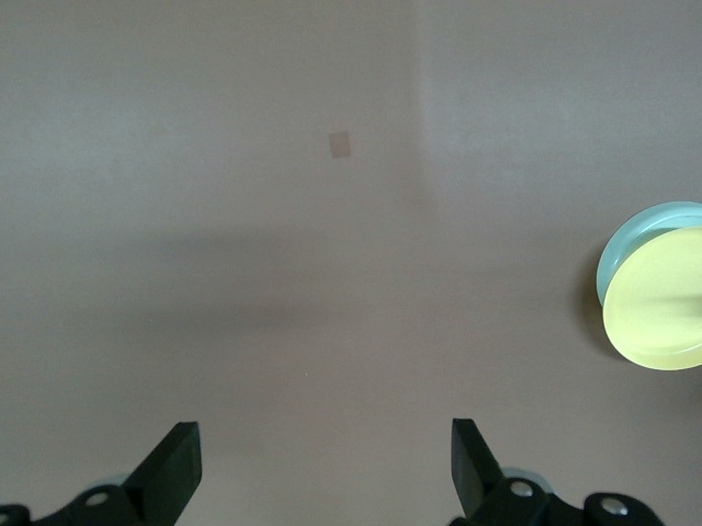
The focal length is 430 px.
<question>How far is the spot at (600, 424) located from the spot at (284, 450)? [inches] Round it.</question>
<answer>17</answer>
<question>Find the distance between the spot at (474, 505) and the camera. [inches] Round it.</question>
<answer>5</answer>
<question>Between the spot at (267, 406) and the spot at (473, 232), what's the distance? [inches] Round it.</question>
<answer>14</answer>
<question>Where along the depth axis is the spot at (128, 141), counting from the camera? [inches] Round it.</question>
<answer>21</answer>
<question>From where this photo was taken, how far away is the spot at (284, 450)? [inches] Round it.</question>
<answer>24</answer>
<question>If I drew a straight line from the spot at (404, 92) to the spot at (128, 141), how long would it be? [inches] Round it.</question>
<answer>13</answer>
